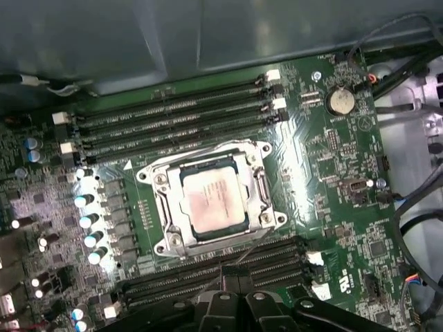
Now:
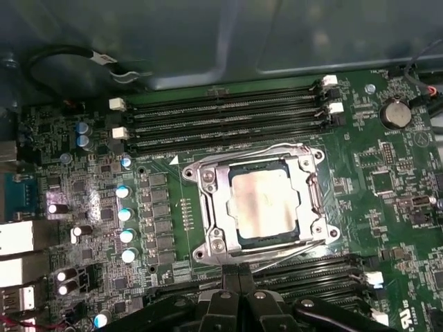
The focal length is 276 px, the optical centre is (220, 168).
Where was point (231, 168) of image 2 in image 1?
[182, 169]
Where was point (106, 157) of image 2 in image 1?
[61, 167]
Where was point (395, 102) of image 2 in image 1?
[339, 90]
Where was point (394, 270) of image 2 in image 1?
[335, 245]
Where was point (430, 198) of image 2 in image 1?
[368, 182]
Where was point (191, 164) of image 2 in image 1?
[144, 168]
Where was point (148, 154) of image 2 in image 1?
[101, 162]
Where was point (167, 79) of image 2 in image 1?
[111, 83]
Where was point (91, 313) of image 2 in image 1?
[69, 307]
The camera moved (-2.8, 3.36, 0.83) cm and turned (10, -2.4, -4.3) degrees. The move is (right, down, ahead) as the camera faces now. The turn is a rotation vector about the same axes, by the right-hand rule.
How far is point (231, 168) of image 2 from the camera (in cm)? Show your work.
Match in image 1: (182, 169)
Lens distortion: small
Corrected for the turn = (182, 169) rotated by (-10, 2.4, 4.3) degrees = (191, 215)
Disparity in y = 215 - 168 = 47 px
Pixels from centre = 215 - 168 = 47 px
Depth = (focal length · move down - pixels from centre · move ahead) / disparity = (276 · 3.36 - 47 · 0.83) / 47 = (927.36 - 39.01) / 47 = 888.35 / 47 = 18.9 cm
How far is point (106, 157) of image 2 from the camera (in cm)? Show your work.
Match in image 1: (61, 167)
Lens distortion: small
Corrected for the turn = (61, 167) rotated by (-10, 2.4, 4.3) degrees = (73, 204)
Disparity in y = 204 - 157 = 47 px
Pixels from centre = 204 - 168 = 36 px
Depth = (focal length · move down - pixels from centre · move ahead) / disparity = (276 · 3.36 - 36 · 0.83) / 47 = (927.36 - 29.88) / 47 = 897.48 / 47 = 19.1 cm
